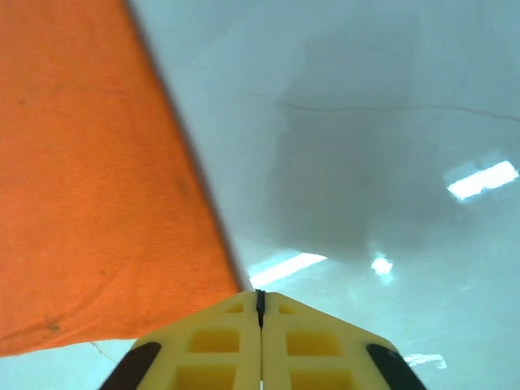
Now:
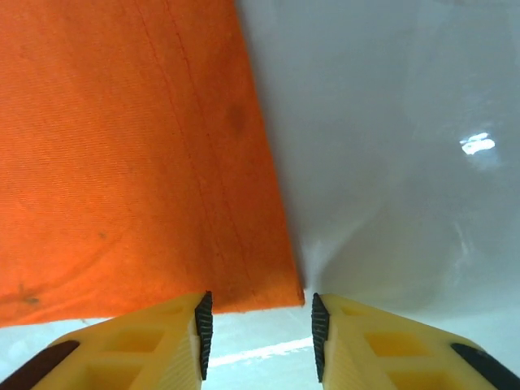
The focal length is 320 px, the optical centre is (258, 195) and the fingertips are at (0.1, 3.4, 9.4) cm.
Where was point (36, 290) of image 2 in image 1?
[57, 319]
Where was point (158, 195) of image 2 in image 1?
[139, 241]
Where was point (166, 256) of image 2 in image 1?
[148, 287]
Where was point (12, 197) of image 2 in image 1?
[38, 248]
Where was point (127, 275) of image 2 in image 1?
[122, 304]
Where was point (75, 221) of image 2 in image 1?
[83, 262]
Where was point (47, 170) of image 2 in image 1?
[62, 227]
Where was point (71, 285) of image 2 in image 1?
[83, 313]
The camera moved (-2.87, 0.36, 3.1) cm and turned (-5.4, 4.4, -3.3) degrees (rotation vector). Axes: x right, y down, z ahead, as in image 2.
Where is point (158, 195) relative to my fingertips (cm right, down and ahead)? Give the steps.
Match in image 1: (139, 241)
Lens distortion: small
Corrected for the turn = (139, 241) rotated by (5.4, -4.4, 3.3) degrees = (110, 204)
Shift in x = 110 − 158 = -48 px
Pixels from centre = 110 − 258 = -148 px
Depth = (focal length × move right − pixels from centre × move ahead) / shift = (320 × (-2.87) − (-148) × 3.1) / (-48) = (-918.4 − (-458.8)) / (-48) = -459.6 / (-48) = 9.6 cm
Right of the camera = (x − centre x) × depth / focal length = (158 − 258) × 9.6 / 320 = -3.0 cm
Down from the camera = (y − centre y) × depth / focal length = (195 − 195) × 9.6 / 320 = 0.0 cm
Offset = (right, down, depth) − fingertips = (-3.0, 0.0, 9.6) − (0.1, 3.4, 9.4) = (-3.1, -3.4, 0.2) cm
If I closed now, would that point be between the fingertips? no
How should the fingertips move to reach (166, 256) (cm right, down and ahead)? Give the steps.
Match in image 1: (148, 287)
Lens distortion: small
Corrected for the turn = (148, 287) rotated by (5.4, -4.4, 3.3) degrees = (118, 250)
Shift in x = 118 − 166 = -48 px
Pixels from centre = 118 − 258 = -140 px
Depth = (focal length × move right − pixels from centre × move ahead) / shift = (320 × (-2.87) − (-140) × 3.1) / (-48) = (-918.4 − (-434)) / (-48) = -484.4 / (-48) = 10.1 cm
Right of the camera = (x − centre x) × depth / focal length = (166 − 258) × 10.1 / 320 = -2.9 cm
Down from the camera = (y − centre y) × depth / focal length = (256 − 195) × 10.1 / 320 = 1.9 cm
Offset = (right, down, depth) − fingertips = (-2.9, 1.9, 10.1) − (0.1, 3.4, 9.4) = (-3.0, -1.5, 0.7) cm
If I closed now, would that point be between the fingertips? maybe
